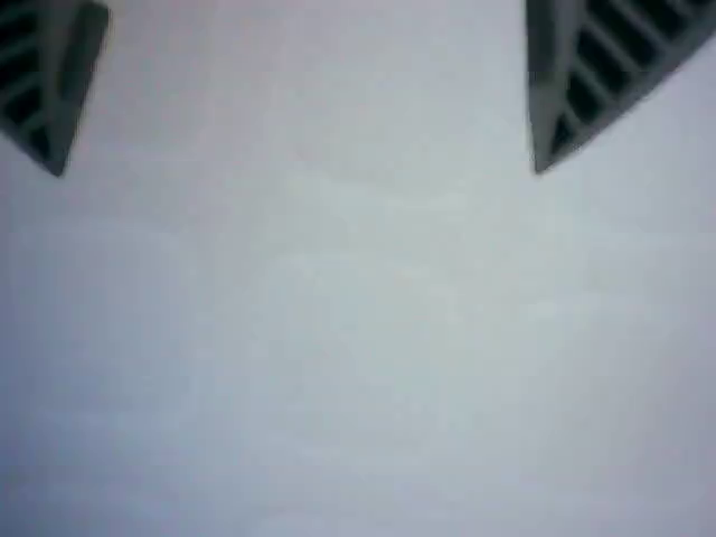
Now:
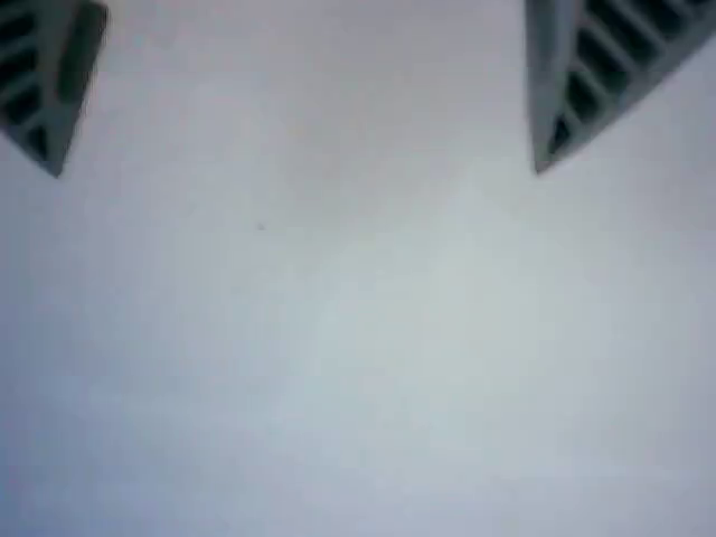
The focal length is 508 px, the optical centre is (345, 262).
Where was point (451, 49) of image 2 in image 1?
[373, 167]
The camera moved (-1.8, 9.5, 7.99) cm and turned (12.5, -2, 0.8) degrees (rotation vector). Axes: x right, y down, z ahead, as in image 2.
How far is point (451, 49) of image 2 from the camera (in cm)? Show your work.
Same point in image 1: (373, 167)
Lens distortion: small
Without the rotation = (373, 167) rotated by (-12.5, 2, -0.8) degrees = (390, 278)
Shift in y = 278 - 49 = 229 px
Pixels from centre = 278 - 262 = 16 px
Depth = (focal length * move down - pixels from centre * move ahead) / shift = (508 * 9.5 - 16 * 7.99) / 229 = (4826 - 127.84) / 229 = 4698.16 / 229 = 20.5 cm
